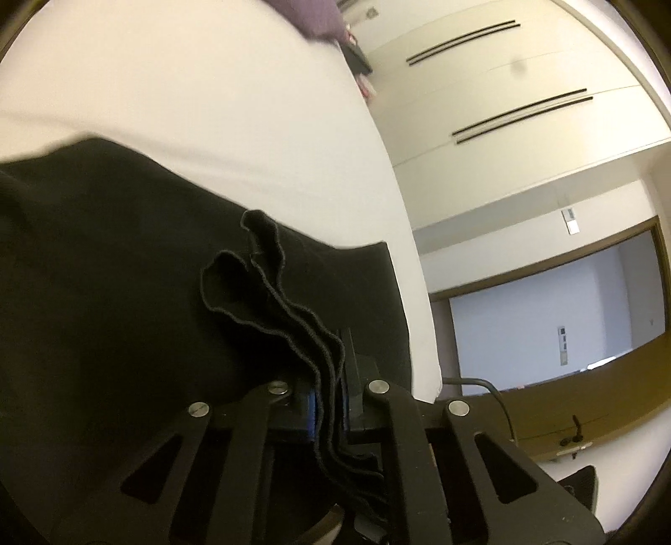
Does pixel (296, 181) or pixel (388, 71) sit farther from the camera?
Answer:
Out of pixel (296, 181) and pixel (388, 71), the one further from the camera is pixel (388, 71).
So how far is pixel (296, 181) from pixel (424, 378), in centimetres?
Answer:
The 3D distance between pixel (296, 181) and pixel (424, 378) comes to 37.5 centimeters.
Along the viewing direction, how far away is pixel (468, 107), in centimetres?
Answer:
Pixel (468, 107) lies at roughly 117.8 centimeters from the camera.
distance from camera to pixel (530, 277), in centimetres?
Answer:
Relative to the camera, pixel (530, 277) sits at a depth of 157.0 centimeters.
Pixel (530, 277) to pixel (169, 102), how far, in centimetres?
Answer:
Measured point to point, pixel (530, 277) and pixel (169, 102) are 219.5 centimeters apart.
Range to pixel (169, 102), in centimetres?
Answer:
The depth of pixel (169, 102) is 15.9 centimeters.
